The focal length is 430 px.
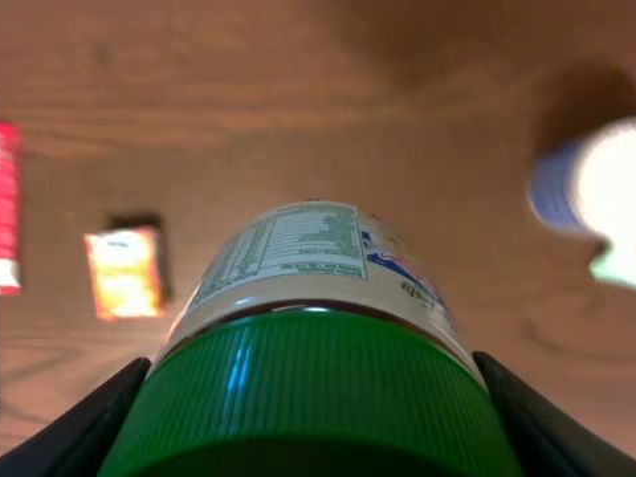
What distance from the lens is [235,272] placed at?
8.5 cm

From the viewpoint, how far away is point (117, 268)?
0.35 meters

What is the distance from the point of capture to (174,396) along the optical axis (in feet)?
0.20

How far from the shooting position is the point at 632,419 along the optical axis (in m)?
0.38

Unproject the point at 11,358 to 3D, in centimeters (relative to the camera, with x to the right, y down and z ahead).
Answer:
(-29.1, 11.4, 39.5)

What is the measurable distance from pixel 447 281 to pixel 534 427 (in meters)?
0.32

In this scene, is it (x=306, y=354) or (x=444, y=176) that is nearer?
(x=306, y=354)

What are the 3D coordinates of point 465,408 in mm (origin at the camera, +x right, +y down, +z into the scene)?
(22, 25, 63)

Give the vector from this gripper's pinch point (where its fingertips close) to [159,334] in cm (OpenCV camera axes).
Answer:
(-14.2, 5.4, 29.5)

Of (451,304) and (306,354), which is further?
(451,304)

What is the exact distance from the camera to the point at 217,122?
1.220ft

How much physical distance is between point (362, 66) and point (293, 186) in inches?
4.59

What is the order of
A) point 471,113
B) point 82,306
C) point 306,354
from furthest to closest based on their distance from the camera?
point 82,306
point 471,113
point 306,354

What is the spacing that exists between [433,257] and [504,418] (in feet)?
1.03

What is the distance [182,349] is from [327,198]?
310 mm

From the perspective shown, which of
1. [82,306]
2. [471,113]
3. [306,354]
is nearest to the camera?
[306,354]

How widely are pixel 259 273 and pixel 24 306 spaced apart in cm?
41.1

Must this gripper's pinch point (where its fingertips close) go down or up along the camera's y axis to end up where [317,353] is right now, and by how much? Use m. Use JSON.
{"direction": "up", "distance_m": 0.018}

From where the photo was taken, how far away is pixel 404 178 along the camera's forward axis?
37.1 cm

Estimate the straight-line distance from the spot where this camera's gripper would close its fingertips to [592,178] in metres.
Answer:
0.28

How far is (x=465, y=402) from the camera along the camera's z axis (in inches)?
2.56

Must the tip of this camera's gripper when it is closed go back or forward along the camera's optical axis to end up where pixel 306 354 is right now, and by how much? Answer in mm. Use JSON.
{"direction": "back", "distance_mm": 34}

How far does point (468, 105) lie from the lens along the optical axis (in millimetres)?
365

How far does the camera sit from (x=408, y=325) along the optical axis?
7.2 centimetres

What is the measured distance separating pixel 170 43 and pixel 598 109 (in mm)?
367

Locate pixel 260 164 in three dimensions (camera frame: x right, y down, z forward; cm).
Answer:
(-5.0, -6.4, 37.4)
